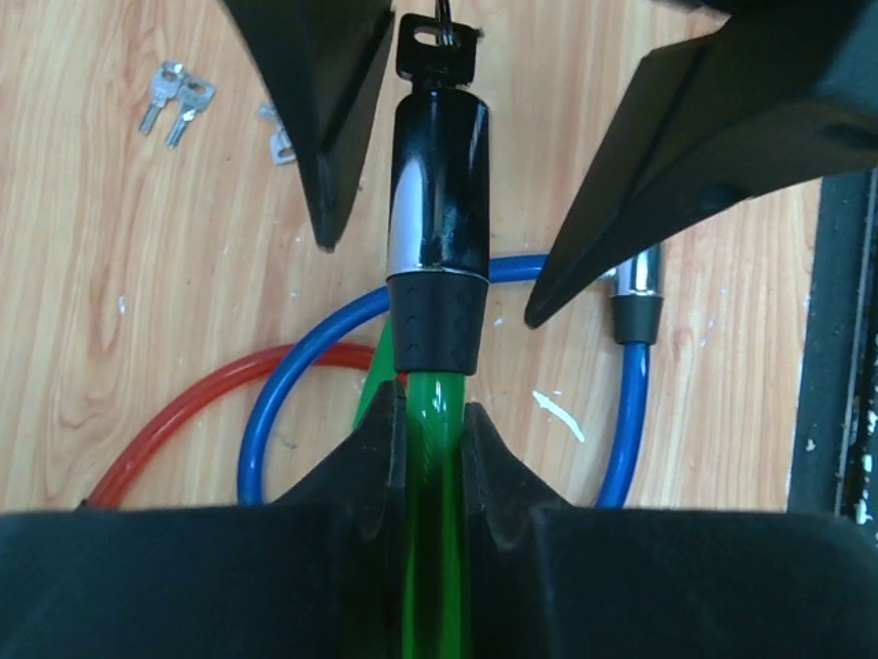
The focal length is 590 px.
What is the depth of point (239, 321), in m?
0.314
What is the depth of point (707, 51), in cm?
10.5
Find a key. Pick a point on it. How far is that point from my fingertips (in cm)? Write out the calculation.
Where the fingertips would meet: at (442, 409), depth ~ 14.9 cm
Key: at (170, 74), depth ~ 32.6 cm
Forward = object depth - fingertip depth = 32.6 - 14.9 = 17.7 cm
Right of the fingertips ~ -15.2 cm
Down from the fingertips ~ -16.3 cm
Straight-line distance = sqrt(forward**2 + right**2 + down**2) = sqrt(17.7**2 + (-15.2)**2 + (-16.3)**2) = 28.5 cm
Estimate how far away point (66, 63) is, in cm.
33.8
